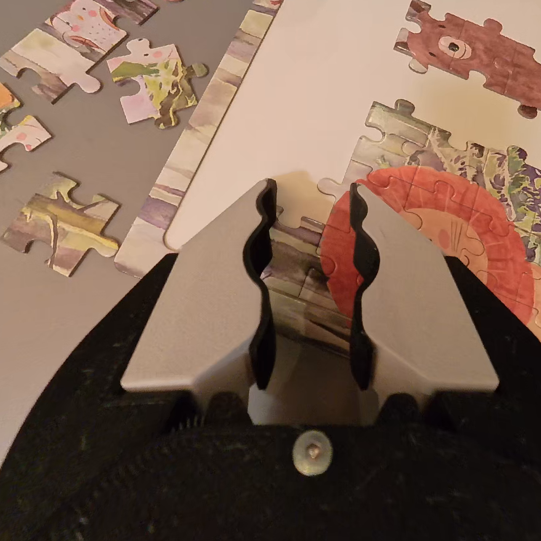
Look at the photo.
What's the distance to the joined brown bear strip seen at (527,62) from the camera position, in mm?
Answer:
151 millimeters.
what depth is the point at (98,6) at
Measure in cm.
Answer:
15.9 centimeters.
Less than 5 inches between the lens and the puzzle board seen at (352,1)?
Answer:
No.
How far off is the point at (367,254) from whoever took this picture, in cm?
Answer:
10.3 centimeters.
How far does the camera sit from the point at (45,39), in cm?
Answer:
15.8 centimeters.
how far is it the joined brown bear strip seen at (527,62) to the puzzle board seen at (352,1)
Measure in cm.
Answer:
10.1 centimeters.
